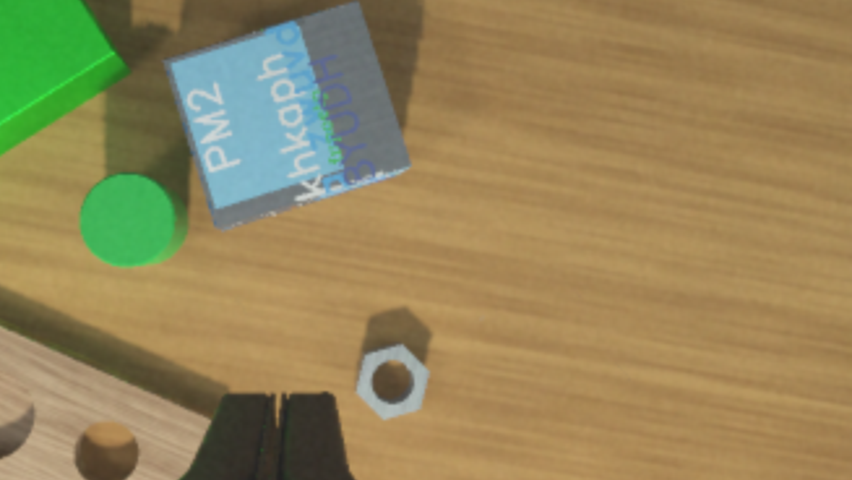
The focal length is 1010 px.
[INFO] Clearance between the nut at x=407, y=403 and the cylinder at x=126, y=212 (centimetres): 8.4 cm
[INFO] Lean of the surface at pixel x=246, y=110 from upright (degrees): 90 degrees
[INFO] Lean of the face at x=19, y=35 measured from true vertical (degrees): 90 degrees
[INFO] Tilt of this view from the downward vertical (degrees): 8 degrees
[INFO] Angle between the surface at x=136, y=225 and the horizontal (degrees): 0 degrees
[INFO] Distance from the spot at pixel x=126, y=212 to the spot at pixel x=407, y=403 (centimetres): 13.1 cm
